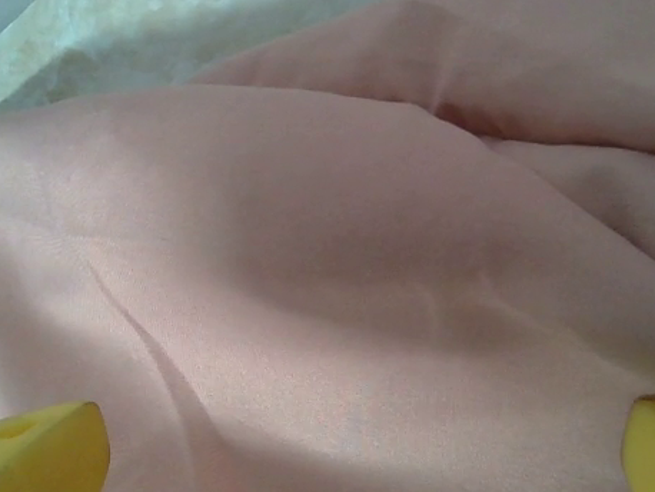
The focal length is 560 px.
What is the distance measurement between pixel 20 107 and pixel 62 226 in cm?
15.6

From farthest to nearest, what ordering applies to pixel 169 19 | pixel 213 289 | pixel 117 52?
1. pixel 117 52
2. pixel 169 19
3. pixel 213 289

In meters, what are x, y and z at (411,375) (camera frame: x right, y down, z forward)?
(0.017, 0.025, 0.111)

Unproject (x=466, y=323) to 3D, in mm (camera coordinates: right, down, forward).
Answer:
(26, 14, 104)

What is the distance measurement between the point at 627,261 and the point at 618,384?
0.066ft

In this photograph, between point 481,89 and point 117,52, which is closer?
point 481,89

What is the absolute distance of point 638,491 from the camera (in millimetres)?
90

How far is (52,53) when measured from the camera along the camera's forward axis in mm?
277

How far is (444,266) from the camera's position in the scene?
10.7 centimetres

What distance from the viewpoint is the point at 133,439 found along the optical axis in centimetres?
15.6

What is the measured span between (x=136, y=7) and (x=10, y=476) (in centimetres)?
19.9

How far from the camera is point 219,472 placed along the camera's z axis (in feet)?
0.465

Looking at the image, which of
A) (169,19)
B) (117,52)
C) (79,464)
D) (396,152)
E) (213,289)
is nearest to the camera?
(79,464)

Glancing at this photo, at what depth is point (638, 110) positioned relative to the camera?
0.296 ft

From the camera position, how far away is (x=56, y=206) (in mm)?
183

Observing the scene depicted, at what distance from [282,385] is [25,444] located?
0.196 ft

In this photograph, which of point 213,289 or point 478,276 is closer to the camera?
point 478,276

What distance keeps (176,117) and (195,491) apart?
0.313 ft

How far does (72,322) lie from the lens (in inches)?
7.04

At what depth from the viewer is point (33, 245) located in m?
0.194

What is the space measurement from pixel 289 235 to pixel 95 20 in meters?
0.182

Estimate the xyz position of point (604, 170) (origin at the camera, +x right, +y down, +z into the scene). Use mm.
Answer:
(47, -13, 93)

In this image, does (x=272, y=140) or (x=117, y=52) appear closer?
(x=272, y=140)
